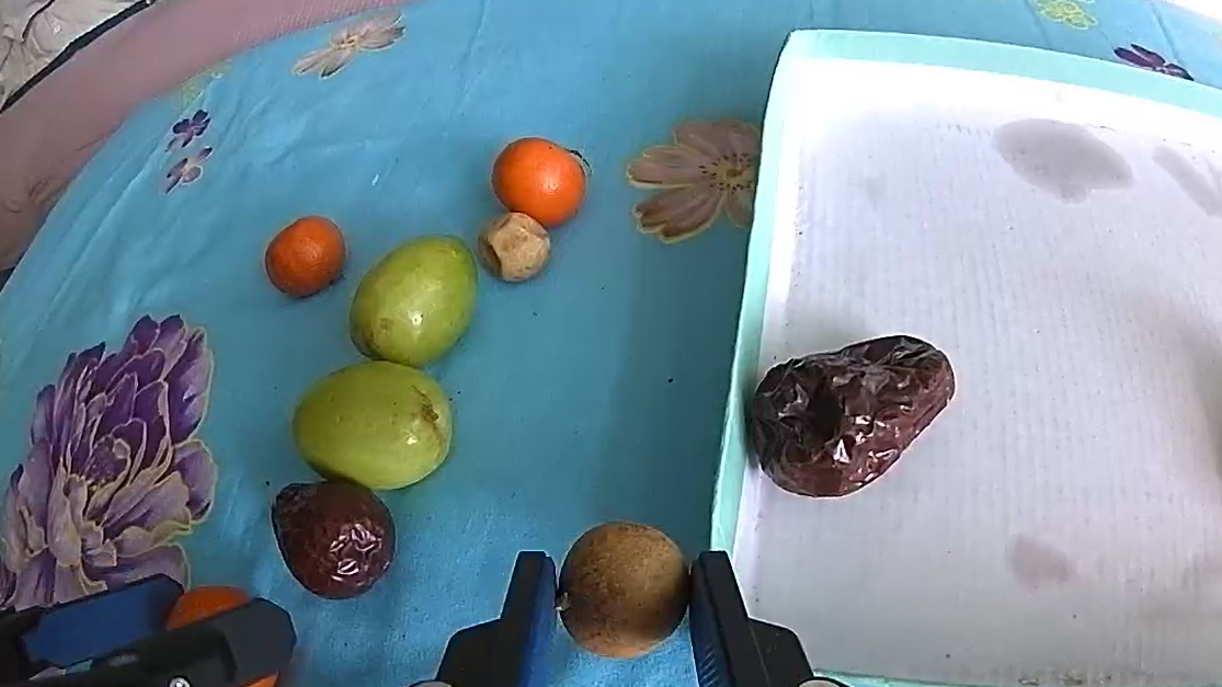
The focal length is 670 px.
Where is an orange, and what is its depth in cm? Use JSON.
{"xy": [536, 178], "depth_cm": 22.8}
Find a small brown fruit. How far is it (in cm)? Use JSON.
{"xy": [620, 583], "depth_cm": 11.7}
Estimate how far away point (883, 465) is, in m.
0.148
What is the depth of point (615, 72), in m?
0.294
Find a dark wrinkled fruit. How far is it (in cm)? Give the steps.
Location: (828, 420)
Opposite edges: (837, 351), (869, 481)
Size in the image = √((869 − 837)² + (481 − 351)²) = 134 px
Real size ≈ 3.1 cm
Depth = focal length × real size / size in the image = 670 × 3.1 / 134 = 15.5 cm
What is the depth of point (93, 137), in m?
0.599
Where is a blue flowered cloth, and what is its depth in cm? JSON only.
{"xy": [110, 434], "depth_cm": 24.3}
